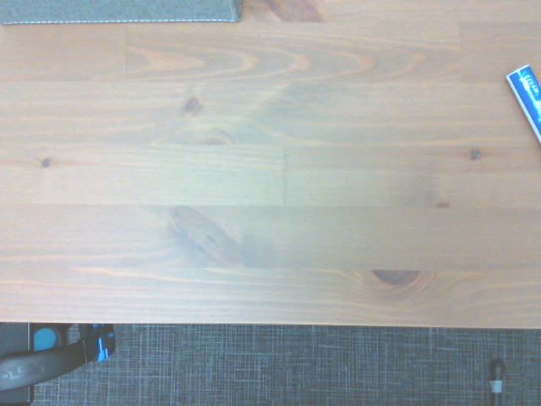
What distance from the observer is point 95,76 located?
1.253 feet

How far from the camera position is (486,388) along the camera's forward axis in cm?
107.1

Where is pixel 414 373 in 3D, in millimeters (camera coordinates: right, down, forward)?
(297, 363, 1073)

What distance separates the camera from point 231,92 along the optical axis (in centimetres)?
37.9

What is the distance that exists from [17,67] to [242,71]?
16.7cm

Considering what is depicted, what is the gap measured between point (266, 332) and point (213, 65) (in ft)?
2.65

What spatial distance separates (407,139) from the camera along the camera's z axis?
374 mm

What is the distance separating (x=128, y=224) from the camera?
1.235ft

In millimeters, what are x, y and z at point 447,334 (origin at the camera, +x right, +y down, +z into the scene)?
(367, 284, 1078)

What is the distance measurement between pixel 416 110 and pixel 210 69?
0.503 feet

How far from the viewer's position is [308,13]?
1.250 ft

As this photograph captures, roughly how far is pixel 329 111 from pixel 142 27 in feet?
0.50

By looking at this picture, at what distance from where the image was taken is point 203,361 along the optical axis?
3.575ft

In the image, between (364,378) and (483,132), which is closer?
(483,132)

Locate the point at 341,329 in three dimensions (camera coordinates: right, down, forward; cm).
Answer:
(14.6, 27.6, 108.3)

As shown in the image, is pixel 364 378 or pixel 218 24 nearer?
pixel 218 24

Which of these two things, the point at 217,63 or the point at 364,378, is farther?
the point at 364,378

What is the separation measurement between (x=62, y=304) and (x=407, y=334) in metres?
0.85

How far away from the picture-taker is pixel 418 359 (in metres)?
1.07

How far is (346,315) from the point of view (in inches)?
14.55

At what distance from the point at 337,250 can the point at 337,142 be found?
7.9 cm
